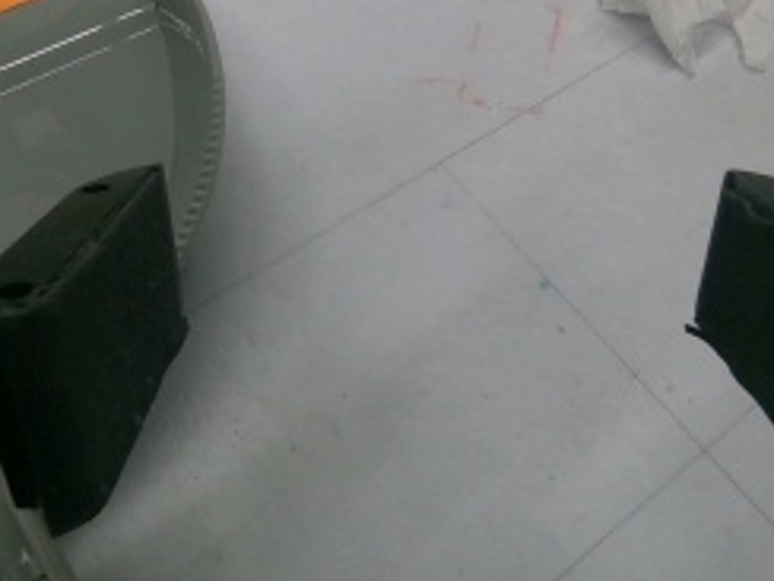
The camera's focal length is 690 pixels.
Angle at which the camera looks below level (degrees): 64
